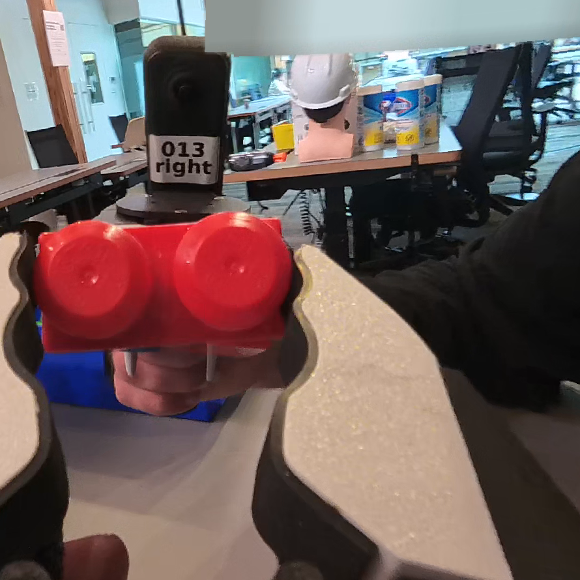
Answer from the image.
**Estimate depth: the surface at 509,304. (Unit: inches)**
around 17.5 inches

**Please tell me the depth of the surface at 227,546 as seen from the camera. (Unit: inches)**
around 14.3 inches

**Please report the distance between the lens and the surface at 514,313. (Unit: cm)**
around 44.5 centimeters

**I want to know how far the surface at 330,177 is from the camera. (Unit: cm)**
around 186.2 centimeters

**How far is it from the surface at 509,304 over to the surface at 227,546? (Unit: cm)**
around 27.4 centimeters

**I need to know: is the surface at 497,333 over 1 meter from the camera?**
no

